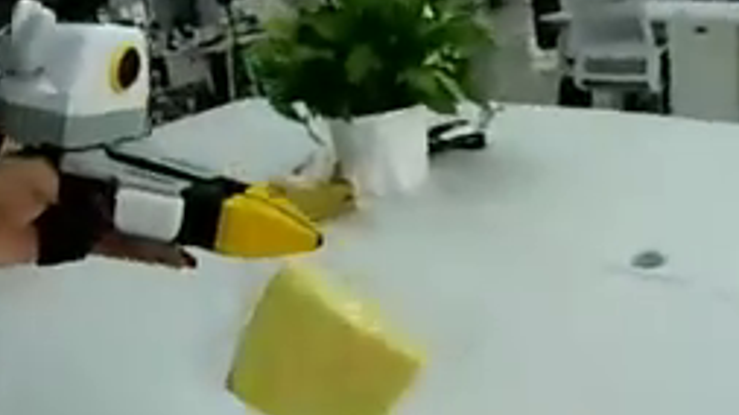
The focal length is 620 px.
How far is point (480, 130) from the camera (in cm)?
111.9
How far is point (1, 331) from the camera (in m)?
0.718
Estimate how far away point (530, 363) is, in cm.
50.6
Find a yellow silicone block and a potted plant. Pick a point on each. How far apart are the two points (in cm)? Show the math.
Yellow silicone block: pixel (322, 363), depth ≈ 29.4 cm
Potted plant: pixel (375, 56), depth ≈ 81.9 cm
Difference in the image plane ≈ 30.8 cm
Depth difference = 81.9 − 29.4 = 52.5 cm
Distance = √(difference in the image plane² + depth difference²) = √(30.8² + 52.5²) = 60.9 cm
